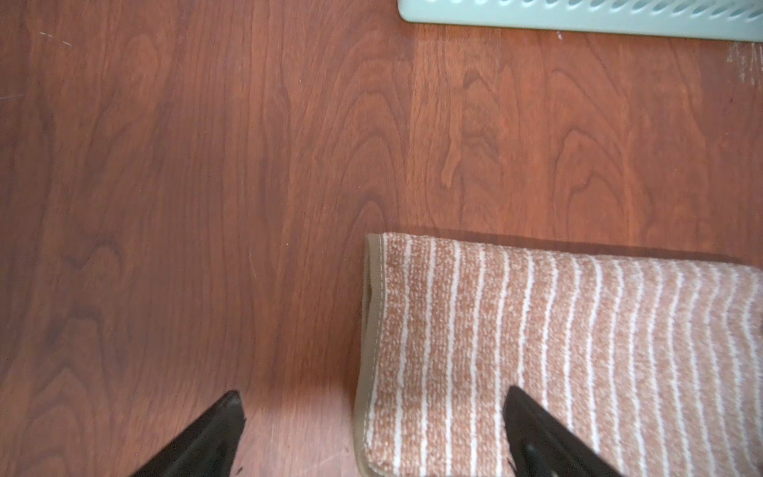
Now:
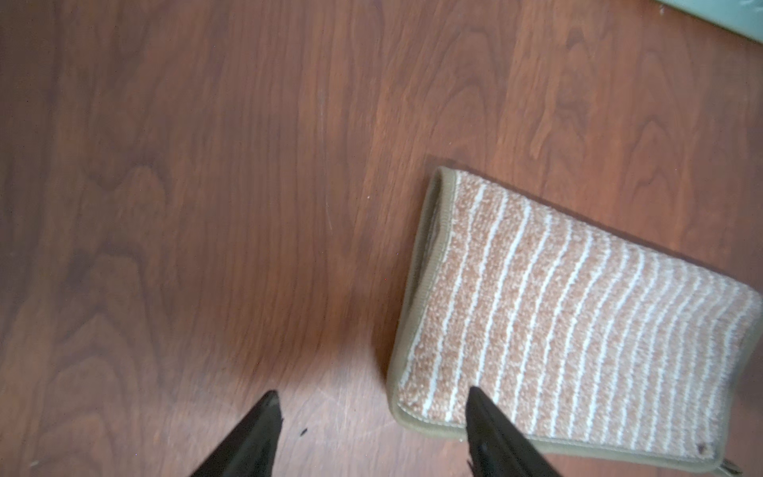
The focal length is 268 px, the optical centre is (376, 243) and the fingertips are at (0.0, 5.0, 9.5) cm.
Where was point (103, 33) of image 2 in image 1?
[79, 157]
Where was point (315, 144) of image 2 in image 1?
[238, 208]
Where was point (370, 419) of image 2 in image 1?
[306, 456]
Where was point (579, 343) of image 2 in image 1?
[558, 369]
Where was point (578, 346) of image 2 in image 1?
[558, 372]
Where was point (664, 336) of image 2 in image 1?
[665, 343]
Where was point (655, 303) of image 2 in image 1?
[636, 311]
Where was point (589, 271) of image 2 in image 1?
[542, 295]
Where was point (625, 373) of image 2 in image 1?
[626, 393]
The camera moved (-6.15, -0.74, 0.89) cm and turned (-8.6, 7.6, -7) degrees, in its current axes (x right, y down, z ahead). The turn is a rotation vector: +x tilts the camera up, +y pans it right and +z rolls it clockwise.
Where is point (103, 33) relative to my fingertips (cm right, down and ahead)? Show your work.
Same point in image 1: (79, 157)
Lens distortion: small
Without the rotation = (79, 157) rotated by (8.6, -7.6, 7) degrees = (-27, 38)
Parallax in x = -27 - 103 = -130 px
Pixels from centre = -27 - 376 = -403 px
Depth = (focal length * move right - pixels from centre * move ahead) / parallax = (268 * (-6.15) - (-403) * 0.89) / (-130) = (-1648.2 - (-358.67)) / (-130) = -1289.53 / (-130) = 9.9 cm
Right of the camera ~ -10.1 cm
Down from the camera ~ -7.3 cm
From the fingertips = (right, down, depth) - fingertips = (-10.1, -7.3, 9.9) - (0.0, 5.0, 9.5) = (-10.1, -12.3, 0.4) cm
Would the fingertips close on that exact spot? no
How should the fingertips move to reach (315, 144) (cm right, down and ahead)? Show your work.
Same point in image 1: (238, 208)
Lens distortion: small
Without the rotation = (238, 208) rotated by (8.6, -7.6, 7) degrees = (192, 140)
Parallax in x = 192 - 315 = -123 px
Pixels from centre = 192 - 376 = -184 px
Depth = (focal length * move right - pixels from centre * move ahead) / parallax = (268 * (-6.15) - (-184) * 0.89) / (-123) = (-1648.2 - (-163.76)) / (-123) = -1484.44 / (-123) = 12.1 cm
Right of the camera ~ -2.8 cm
Down from the camera ~ -4.2 cm
From the fingertips = (right, down, depth) - fingertips = (-2.8, -4.2, 12.1) - (0.0, 5.0, 9.5) = (-2.8, -9.2, 2.6) cm
Would the fingertips close on that exact spot? no
